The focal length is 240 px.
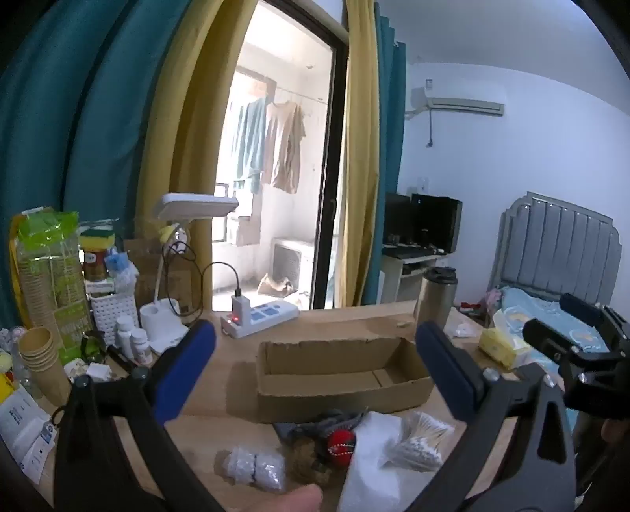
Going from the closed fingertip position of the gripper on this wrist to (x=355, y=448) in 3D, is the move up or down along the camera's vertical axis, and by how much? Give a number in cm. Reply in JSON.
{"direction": "down", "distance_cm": 16.7}

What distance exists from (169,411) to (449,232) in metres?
2.031

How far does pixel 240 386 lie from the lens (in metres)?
0.338

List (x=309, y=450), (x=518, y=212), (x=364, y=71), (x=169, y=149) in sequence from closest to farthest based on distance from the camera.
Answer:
(x=309, y=450), (x=169, y=149), (x=364, y=71), (x=518, y=212)

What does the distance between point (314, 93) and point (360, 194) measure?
112.5 centimetres

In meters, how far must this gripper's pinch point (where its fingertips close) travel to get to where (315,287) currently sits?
1.384

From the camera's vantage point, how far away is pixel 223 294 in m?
2.385

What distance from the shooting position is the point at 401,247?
65.86 inches

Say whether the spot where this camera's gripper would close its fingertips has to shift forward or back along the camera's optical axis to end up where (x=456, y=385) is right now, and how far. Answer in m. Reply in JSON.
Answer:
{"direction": "back", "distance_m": 0.065}

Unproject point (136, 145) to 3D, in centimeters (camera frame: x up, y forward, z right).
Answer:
(30.1, 48.1, -48.6)

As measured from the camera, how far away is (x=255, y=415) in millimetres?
282

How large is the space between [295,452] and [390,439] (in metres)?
0.121

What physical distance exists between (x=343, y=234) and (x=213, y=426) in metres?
0.995

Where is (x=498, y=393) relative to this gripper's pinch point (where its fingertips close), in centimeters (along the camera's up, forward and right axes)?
(-1.0, -8.0, 6.0)

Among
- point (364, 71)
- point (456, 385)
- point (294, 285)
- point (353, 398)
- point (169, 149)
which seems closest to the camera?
point (456, 385)

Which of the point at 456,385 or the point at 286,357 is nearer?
the point at 456,385

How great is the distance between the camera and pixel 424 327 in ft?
0.319

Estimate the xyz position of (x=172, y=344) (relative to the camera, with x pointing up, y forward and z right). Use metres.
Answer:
(-0.173, 0.388, -0.273)

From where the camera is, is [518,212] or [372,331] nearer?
[372,331]

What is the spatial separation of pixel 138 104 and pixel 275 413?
2.546ft

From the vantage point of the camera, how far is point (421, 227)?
1872 mm

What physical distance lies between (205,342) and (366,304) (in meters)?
1.305

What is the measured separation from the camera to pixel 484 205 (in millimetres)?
1740

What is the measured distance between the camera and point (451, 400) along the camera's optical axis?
0.221 feet

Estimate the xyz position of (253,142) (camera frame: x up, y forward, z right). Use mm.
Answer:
(792, 1539, -421)

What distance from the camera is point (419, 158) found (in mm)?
2049

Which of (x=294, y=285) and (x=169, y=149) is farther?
(x=294, y=285)
